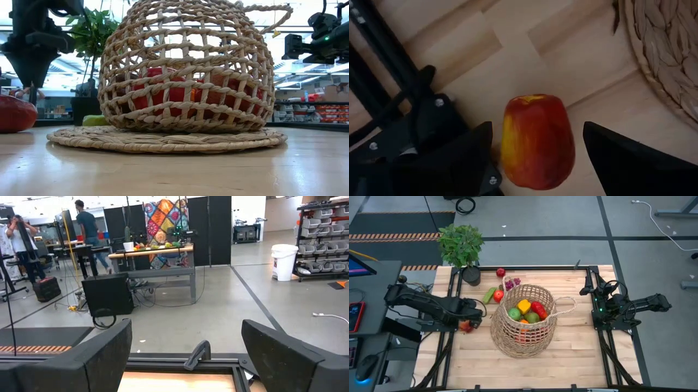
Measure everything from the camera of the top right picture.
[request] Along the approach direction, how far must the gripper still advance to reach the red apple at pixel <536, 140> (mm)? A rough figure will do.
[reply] About 14mm along the axis.
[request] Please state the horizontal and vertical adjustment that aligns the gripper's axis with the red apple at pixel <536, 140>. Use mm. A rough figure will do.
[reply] About 1mm left and 16mm down.
